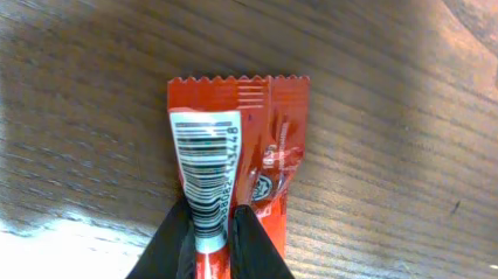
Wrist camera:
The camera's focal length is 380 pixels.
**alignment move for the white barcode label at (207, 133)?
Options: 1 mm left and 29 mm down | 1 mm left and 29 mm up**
1 mm left and 29 mm up

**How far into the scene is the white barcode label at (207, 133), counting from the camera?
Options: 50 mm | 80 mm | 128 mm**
80 mm

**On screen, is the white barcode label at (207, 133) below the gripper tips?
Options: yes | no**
no

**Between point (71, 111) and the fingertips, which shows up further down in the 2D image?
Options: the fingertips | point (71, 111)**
the fingertips

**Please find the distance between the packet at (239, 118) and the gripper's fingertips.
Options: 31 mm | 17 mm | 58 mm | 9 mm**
31 mm

